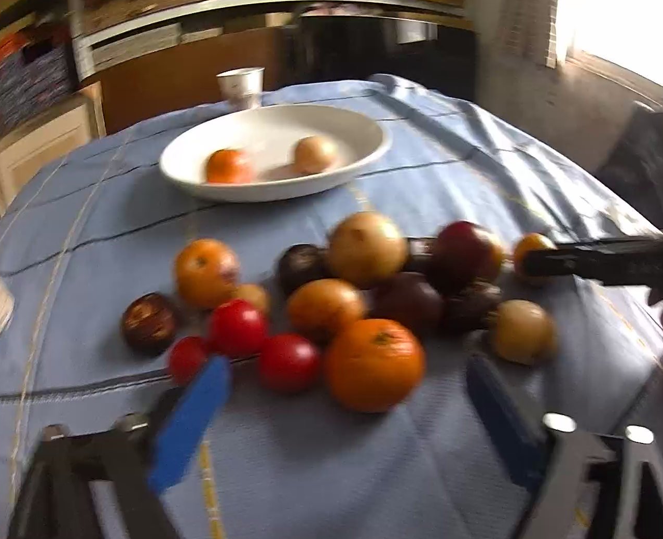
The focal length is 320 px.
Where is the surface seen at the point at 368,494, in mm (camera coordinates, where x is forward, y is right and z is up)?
(114, 15, -98)

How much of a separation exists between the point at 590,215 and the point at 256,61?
4.295 feet

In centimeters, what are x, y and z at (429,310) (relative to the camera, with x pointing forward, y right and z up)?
(16.4, 5.2, -2.2)

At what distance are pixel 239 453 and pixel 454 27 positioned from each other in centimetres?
176.9

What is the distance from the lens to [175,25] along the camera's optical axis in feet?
2.999

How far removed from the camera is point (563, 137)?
44.37 inches

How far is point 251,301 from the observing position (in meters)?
0.176

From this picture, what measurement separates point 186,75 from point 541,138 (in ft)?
5.455

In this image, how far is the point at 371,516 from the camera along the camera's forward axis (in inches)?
4.13

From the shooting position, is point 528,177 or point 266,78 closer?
point 528,177

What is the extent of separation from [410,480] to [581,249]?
16.7 cm

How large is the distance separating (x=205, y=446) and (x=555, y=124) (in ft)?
5.623

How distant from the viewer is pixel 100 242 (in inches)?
10.06

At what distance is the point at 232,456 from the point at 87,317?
6.35 inches

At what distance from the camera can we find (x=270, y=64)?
1.132 meters

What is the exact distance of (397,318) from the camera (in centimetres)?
16.3

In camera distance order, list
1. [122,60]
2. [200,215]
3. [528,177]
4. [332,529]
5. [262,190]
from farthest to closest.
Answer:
[122,60]
[528,177]
[200,215]
[262,190]
[332,529]

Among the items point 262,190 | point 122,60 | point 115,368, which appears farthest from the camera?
point 122,60

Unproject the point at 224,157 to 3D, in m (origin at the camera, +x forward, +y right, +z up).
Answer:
(0.258, -0.095, 0.098)

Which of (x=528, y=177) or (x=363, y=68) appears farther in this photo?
(x=363, y=68)

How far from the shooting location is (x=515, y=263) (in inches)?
8.08

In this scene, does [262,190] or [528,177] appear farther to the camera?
[528,177]

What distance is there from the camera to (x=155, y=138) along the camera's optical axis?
1.514 ft
